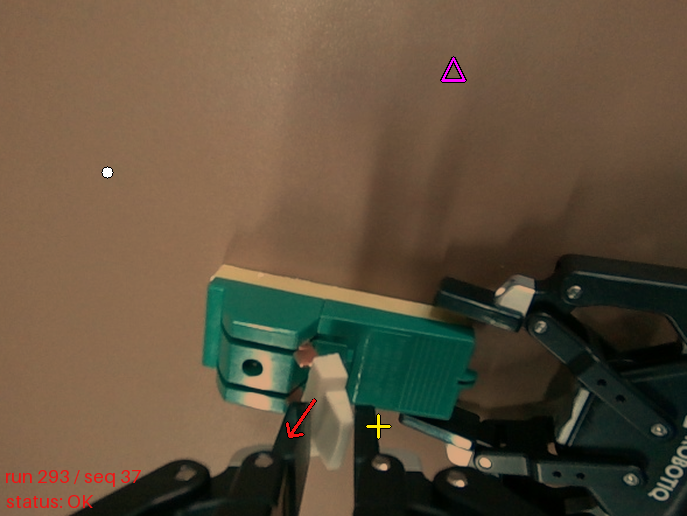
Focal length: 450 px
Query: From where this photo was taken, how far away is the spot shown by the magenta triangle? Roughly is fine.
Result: 183 mm
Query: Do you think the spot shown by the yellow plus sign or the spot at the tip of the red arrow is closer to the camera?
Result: the spot at the tip of the red arrow
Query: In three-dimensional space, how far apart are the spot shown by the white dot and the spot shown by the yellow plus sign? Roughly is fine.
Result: 188 mm
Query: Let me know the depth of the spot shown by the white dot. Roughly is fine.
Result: 208 mm
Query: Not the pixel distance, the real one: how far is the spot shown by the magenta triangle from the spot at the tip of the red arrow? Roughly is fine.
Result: 151 mm
